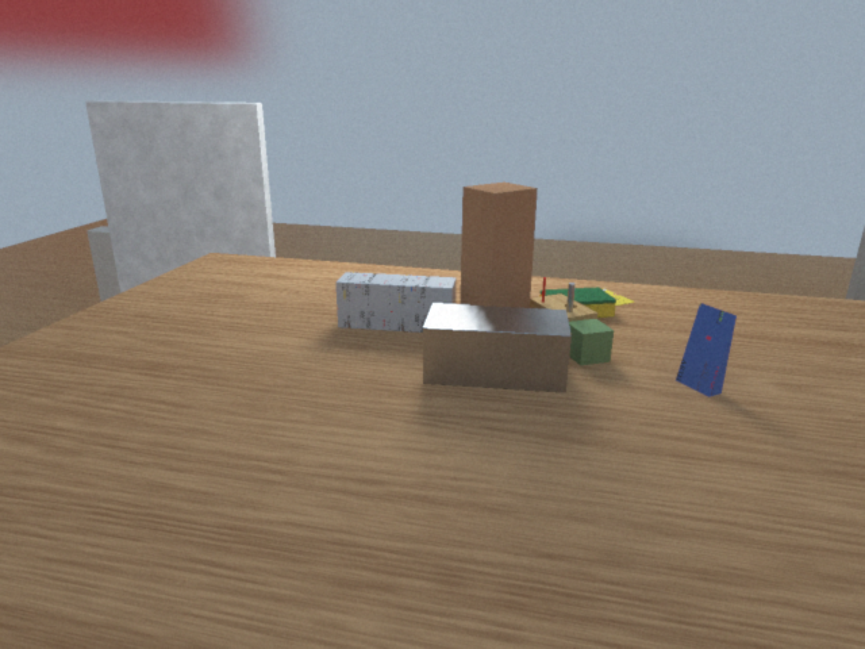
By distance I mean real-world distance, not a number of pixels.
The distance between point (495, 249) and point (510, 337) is 6.6 inches.
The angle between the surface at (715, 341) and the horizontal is 78°.
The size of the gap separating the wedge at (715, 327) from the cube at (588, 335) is 3.6 inches.
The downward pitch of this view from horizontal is 21°.
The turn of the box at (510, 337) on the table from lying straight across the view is 8°.
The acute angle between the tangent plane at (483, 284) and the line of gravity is 0°.
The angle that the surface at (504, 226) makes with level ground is 90°.
